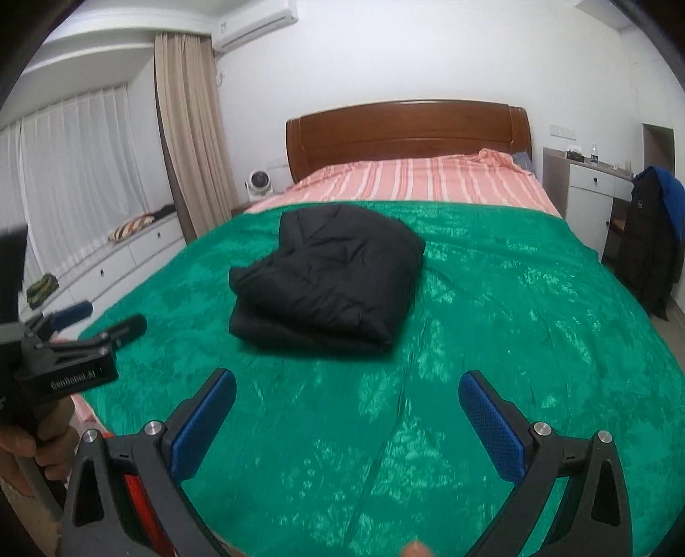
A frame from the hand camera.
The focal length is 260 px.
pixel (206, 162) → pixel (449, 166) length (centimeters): 188.0
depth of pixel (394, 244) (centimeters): 50.2
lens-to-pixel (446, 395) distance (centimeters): 29.7
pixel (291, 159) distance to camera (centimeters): 189.5
